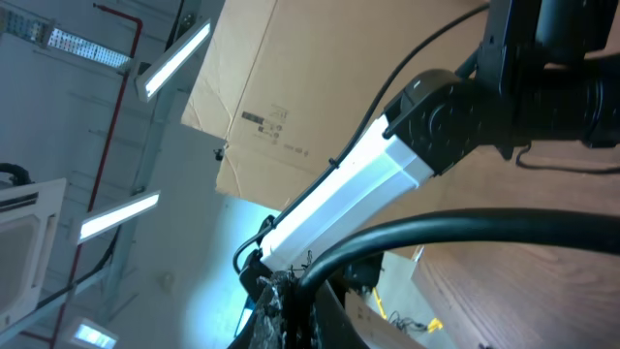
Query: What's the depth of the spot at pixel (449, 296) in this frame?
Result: It's about 75.5 centimeters away.
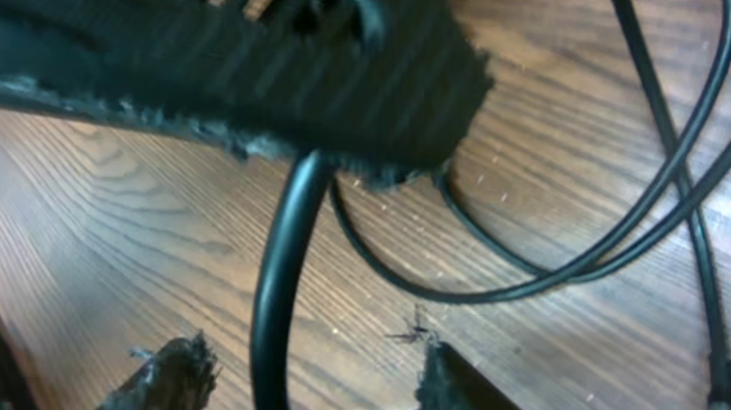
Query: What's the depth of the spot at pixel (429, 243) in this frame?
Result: It's about 23.2 centimeters away.
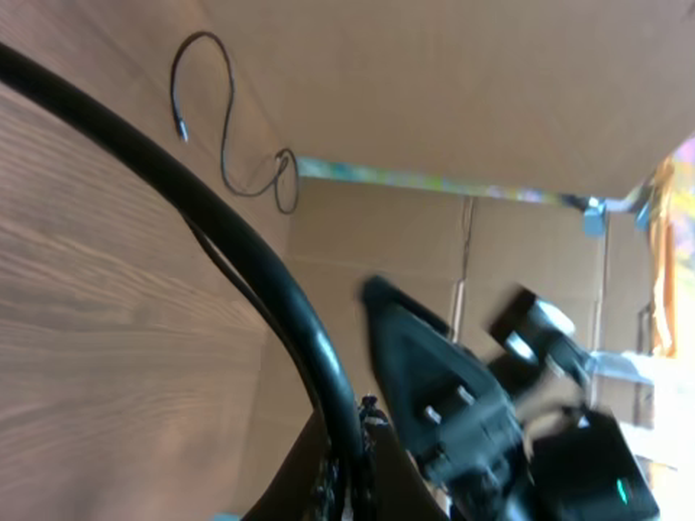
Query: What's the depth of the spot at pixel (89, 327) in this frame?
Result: It's about 52.1 centimeters away.
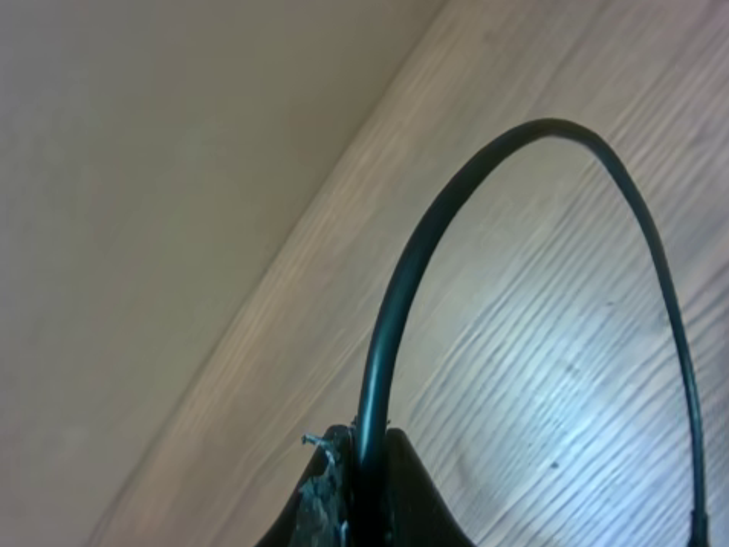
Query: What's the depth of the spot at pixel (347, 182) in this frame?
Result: It's about 57.9 centimeters away.
